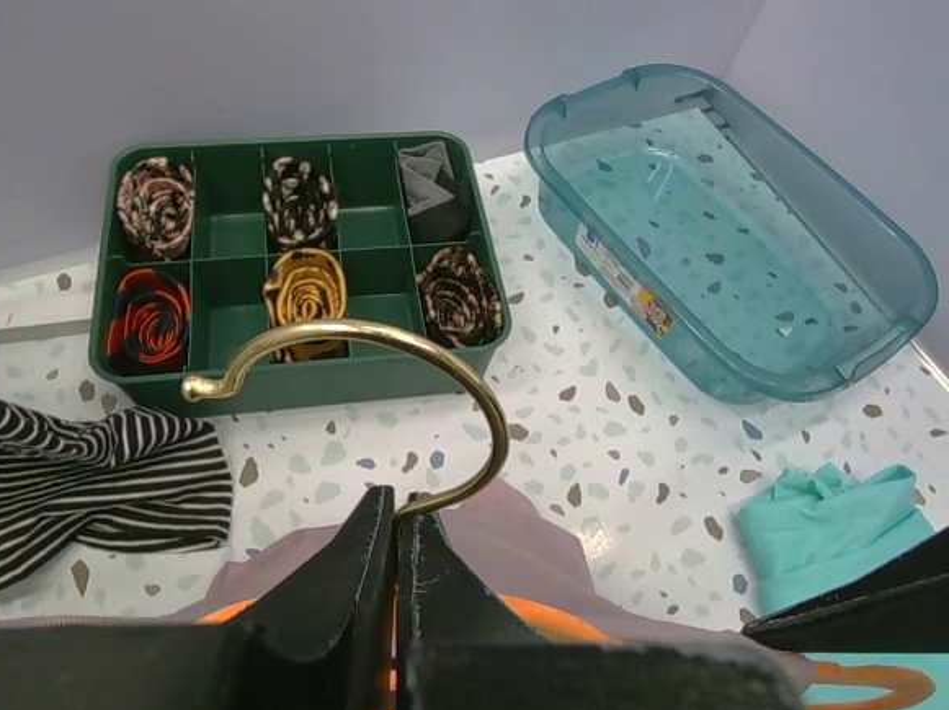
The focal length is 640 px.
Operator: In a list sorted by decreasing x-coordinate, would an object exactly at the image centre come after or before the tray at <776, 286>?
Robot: After
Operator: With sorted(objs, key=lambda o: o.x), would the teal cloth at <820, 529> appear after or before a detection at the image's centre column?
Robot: After
